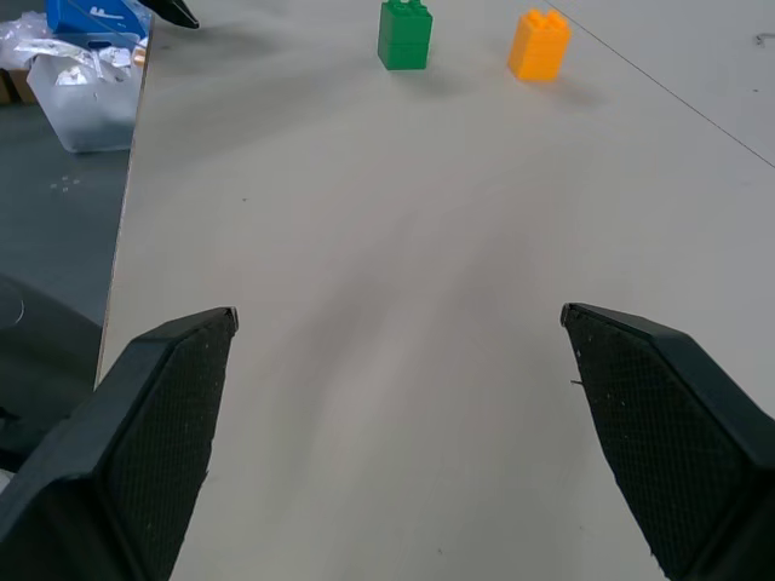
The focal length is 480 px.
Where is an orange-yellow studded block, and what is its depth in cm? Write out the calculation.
Pixel: (541, 36)
Endpoints: (515, 38), (563, 52)
Span in the image = √((563 - 515)² + (52 - 38)²) = 50 px
Physical span ≈ 3.8 cm
Distance = focal length · physical span / span in the image = 480 · 3.8 / 50 = 36.5 cm
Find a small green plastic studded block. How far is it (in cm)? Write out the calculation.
Pixel: (405, 21)
Endpoints: (379, 35), (430, 35)
Span in the image = 430 - 379 = 51 px
Physical span ≈ 3.8 cm
Distance = focal length · physical span / span in the image = 480 · 3.8 / 51 = 35.8 cm
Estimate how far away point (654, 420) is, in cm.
7.1
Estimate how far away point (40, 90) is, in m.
1.201
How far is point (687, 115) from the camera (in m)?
0.357
